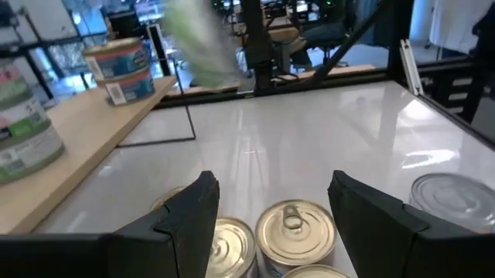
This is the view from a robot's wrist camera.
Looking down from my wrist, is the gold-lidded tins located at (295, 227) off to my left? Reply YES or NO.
NO.
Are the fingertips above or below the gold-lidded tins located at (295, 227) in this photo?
Above.
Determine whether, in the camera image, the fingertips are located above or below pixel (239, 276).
Above.
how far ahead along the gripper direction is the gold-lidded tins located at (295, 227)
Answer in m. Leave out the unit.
0.13
